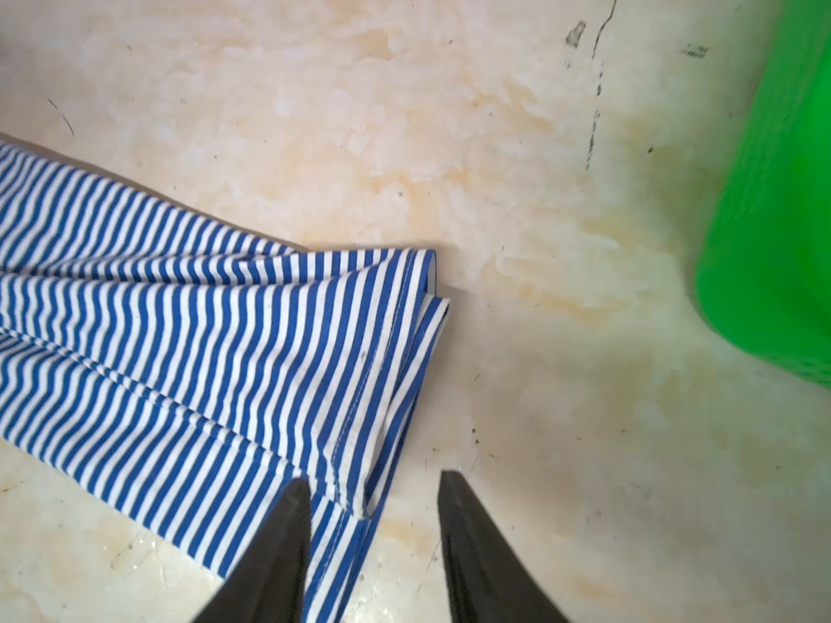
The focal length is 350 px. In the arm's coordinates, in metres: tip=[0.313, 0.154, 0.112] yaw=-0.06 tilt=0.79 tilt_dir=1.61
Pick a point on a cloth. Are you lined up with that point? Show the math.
Cloth: at (196, 362)
Spot straight below the gripper: (387, 468)
Offset right in the image ≈ -0.112 m
Offset up in the image ≈ 0.054 m
Image right, in the arm's axes = (cos(yaw), sin(yaw)) = (cos(-0.06), sin(-0.06)) = (0.998, -0.060)
Image up, in the arm's axes = (-sin(yaw), cos(yaw)) = (0.060, 0.998)
Move = offset right × image right + offset up × image up = -0.112 × (0.998, -0.060) + 0.054 × (0.060, 0.998) = (-0.109, 0.061) m
Target = tip + move = (0.313, 0.154) + (-0.109, 0.061) = (0.204, 0.215) m
Length of the move = √((-0.109)² + 0.061²) = 0.125 m
Lined up (within 0.02 m)? 0.125 ≥ 0.02, so no
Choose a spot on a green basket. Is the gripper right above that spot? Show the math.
Green basket: at (781, 265)
Spot straight below the gripper: (387, 468)
Offset right in the image ≈ 0.147 m
Offset up in the image ≈ 0.070 m
Image right, in the arm's axes = (cos(yaw), sin(yaw)) = (cos(-0.06), sin(-0.06)) = (0.998, -0.060)
Image up, in the arm's axes = (-sin(yaw), cos(yaw)) = (0.060, 0.998)
Move = offset right × image right + offset up × image up = 0.147 × (0.998, -0.060) + 0.070 × (0.060, 0.998) = (0.151, 0.061) m
Target = tip + move = (0.313, 0.154) + (0.151, 0.061) = (0.464, 0.215) m
Length of the move = √(0.151² + 0.061²) = 0.163 m
Lined up (within 0.02 m)? 0.163 ≥ 0.02, so no
